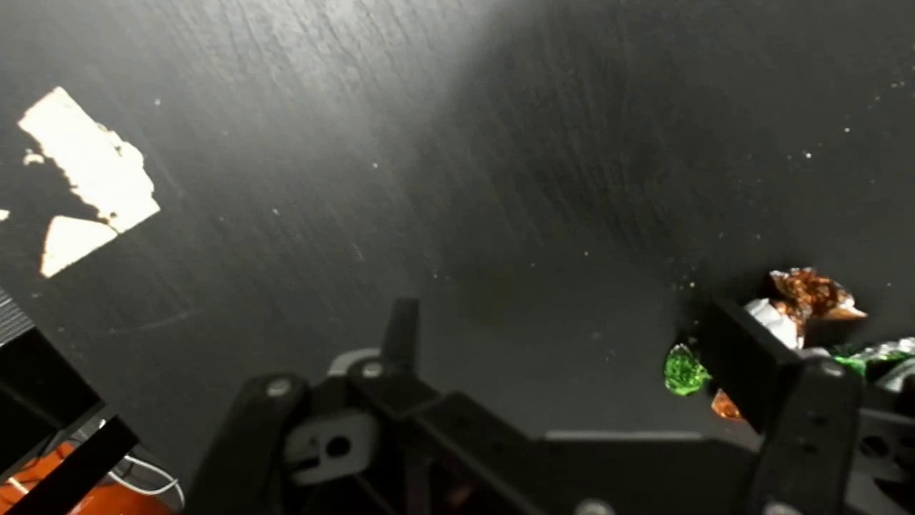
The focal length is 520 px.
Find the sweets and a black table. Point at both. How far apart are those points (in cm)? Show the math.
Sweets: at (685, 371), depth ≈ 18.1 cm
Black table: at (500, 214), depth ≈ 16.9 cm
Difference in the image plane ≈ 8.4 cm
Depth difference = 18.1 − 16.9 = 1.2 cm
Straight-line distance = √(difference in the image plane² + depth difference²) = √(8.4² + 1.2²) = 8.5 cm
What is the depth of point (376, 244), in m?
0.18
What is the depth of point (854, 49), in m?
0.14
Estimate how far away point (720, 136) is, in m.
0.15
